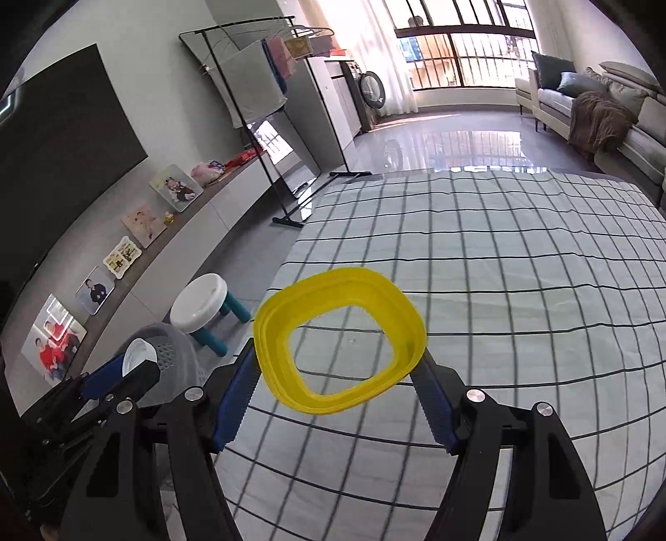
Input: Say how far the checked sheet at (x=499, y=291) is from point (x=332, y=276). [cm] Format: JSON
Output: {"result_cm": 17.3}
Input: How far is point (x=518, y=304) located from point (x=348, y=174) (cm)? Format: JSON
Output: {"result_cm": 157.6}
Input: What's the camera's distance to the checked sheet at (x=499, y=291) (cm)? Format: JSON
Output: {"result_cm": 20.5}
